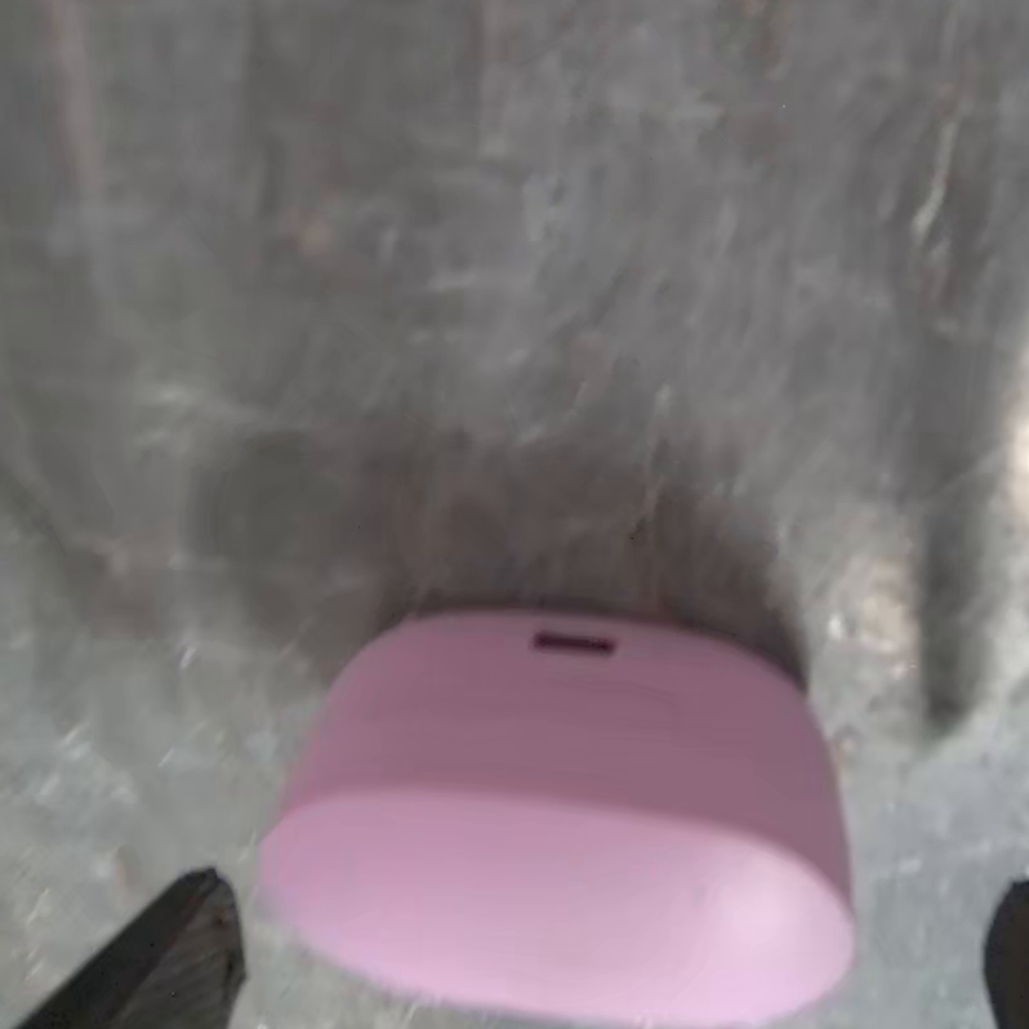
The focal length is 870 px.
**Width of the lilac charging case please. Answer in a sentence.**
It measures about 5.3 cm.

